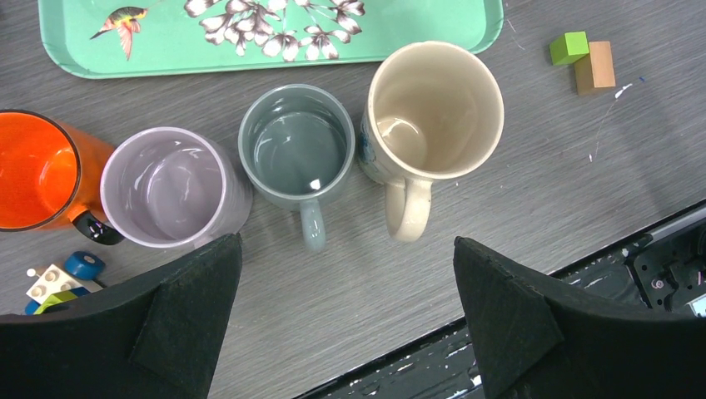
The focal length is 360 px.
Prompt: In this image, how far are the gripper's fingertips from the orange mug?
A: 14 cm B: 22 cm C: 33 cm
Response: C

